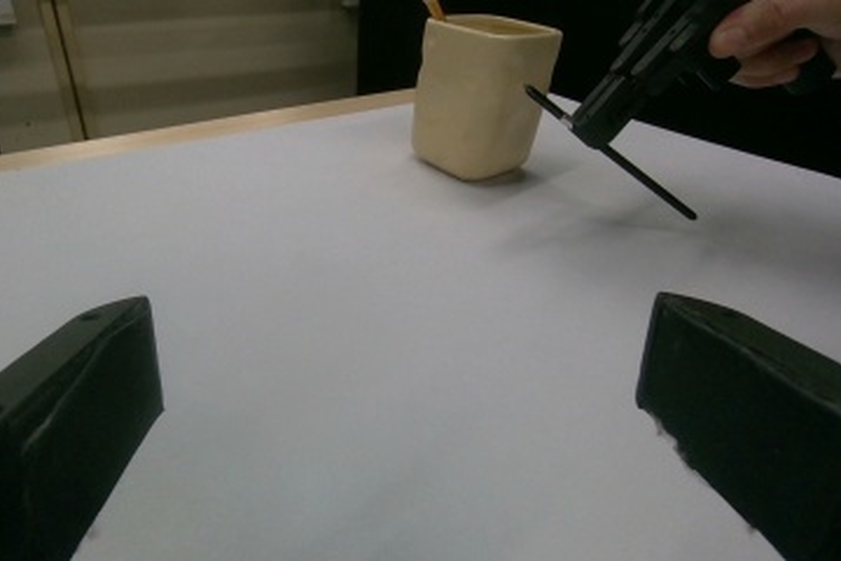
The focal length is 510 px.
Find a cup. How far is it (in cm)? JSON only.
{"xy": [491, 52], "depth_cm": 34.8}
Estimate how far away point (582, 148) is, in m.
0.49
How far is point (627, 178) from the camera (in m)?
0.44
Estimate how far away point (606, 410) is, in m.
0.22
